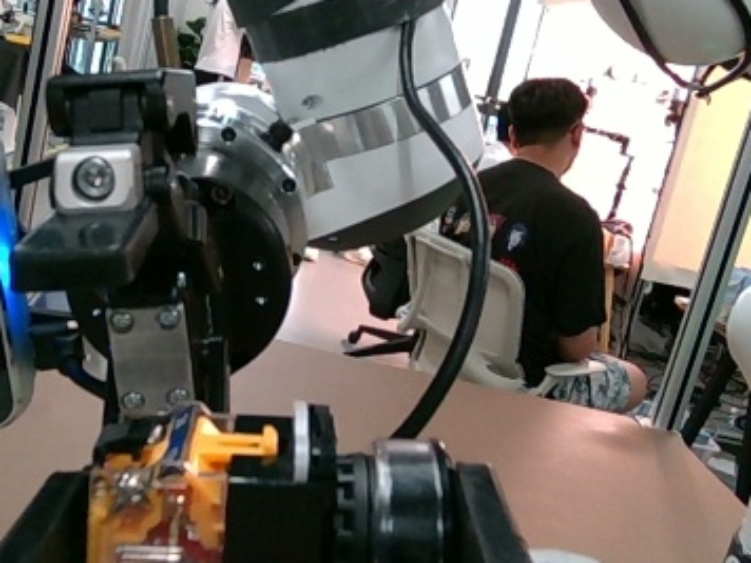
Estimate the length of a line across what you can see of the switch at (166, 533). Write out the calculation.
Real span ≈ 2.4 cm
Edges: (90, 507), (222, 552)
Span in the image = √((222 - 90)² + (552 - 507)²) = 139 px
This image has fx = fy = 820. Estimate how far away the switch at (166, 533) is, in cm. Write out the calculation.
Depth = focal length × real span / span in the image = 820 × 2.4 / 139 = 14.2 cm
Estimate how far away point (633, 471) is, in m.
1.25
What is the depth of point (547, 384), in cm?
210.6
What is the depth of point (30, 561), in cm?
12.4
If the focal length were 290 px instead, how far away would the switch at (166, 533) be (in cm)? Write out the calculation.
Depth = focal length × real span / span in the image = 290 × 2.4 / 139 = 5.0 cm
